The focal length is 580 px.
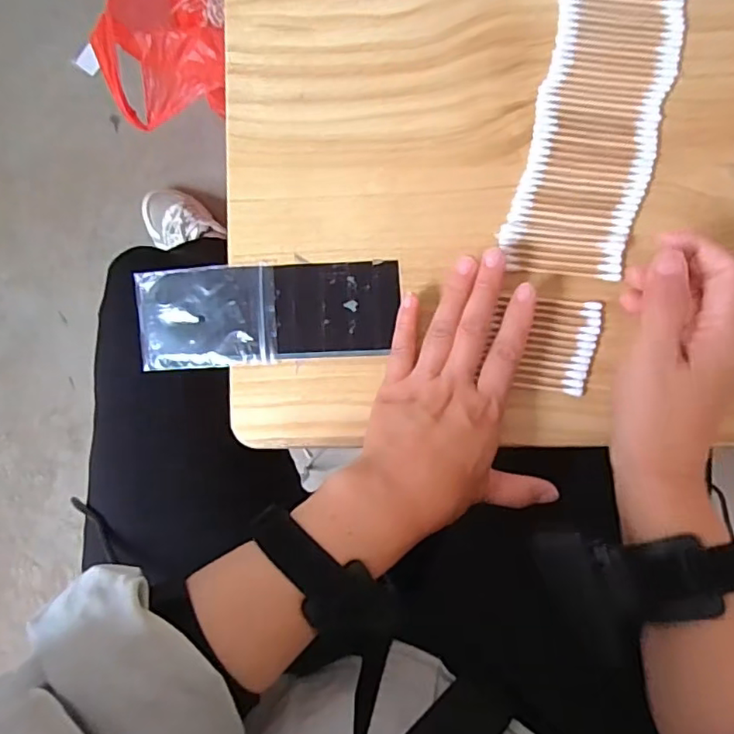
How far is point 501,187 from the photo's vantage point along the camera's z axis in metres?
0.369

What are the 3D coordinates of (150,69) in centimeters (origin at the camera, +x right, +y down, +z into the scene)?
(-29.5, -40.3, 77.7)

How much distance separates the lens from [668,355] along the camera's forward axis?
284 mm

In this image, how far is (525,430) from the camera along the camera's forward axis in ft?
1.200

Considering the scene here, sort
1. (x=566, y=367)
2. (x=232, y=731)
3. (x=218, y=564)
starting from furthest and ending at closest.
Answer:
1. (x=566, y=367)
2. (x=218, y=564)
3. (x=232, y=731)

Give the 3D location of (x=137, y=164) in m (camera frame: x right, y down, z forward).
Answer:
(-0.390, -0.341, 0.964)

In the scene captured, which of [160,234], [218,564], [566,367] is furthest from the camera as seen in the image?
[160,234]

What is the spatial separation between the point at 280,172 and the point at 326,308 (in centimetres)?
9.5

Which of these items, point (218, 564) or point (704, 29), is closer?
point (218, 564)

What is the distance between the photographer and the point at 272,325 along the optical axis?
0.377 m

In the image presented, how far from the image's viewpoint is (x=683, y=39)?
36.3 cm

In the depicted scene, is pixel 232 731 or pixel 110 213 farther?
pixel 110 213

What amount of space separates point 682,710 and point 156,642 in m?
0.233

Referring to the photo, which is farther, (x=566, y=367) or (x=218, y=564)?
(x=566, y=367)

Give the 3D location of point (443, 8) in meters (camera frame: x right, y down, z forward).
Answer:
(0.048, -0.229, 0.379)

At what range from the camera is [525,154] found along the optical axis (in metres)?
0.367

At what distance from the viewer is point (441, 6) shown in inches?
14.91

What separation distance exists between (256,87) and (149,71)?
504 millimetres

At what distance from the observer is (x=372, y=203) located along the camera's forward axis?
0.377 metres

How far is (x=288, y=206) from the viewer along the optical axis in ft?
1.250

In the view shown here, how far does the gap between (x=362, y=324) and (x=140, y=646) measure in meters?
0.223

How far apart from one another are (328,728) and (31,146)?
102.0cm

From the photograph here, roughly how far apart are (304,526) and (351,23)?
31.8cm
